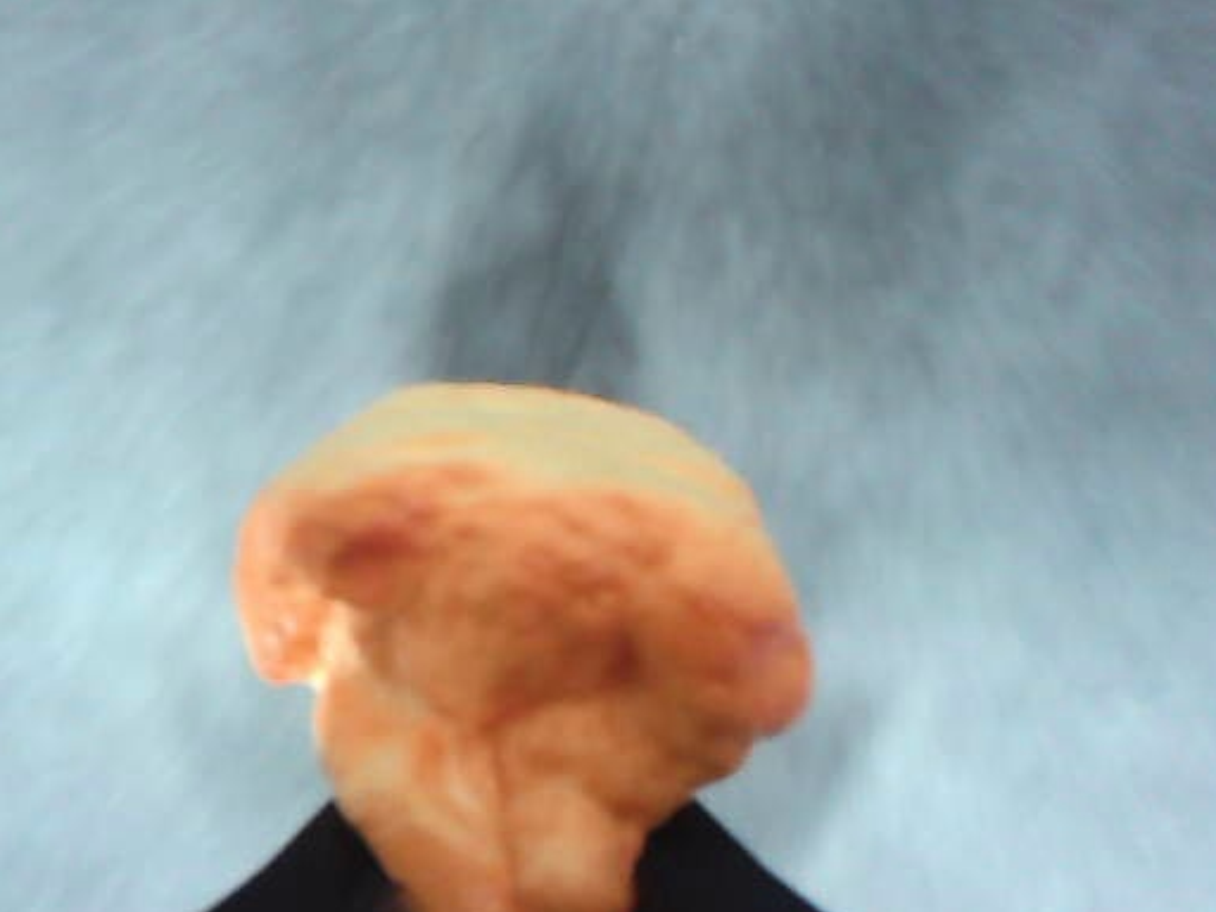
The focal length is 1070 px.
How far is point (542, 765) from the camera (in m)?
0.082
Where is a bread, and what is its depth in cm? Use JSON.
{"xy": [526, 656], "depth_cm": 8.2}
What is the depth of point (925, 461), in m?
0.130
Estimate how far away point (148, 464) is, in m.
0.146
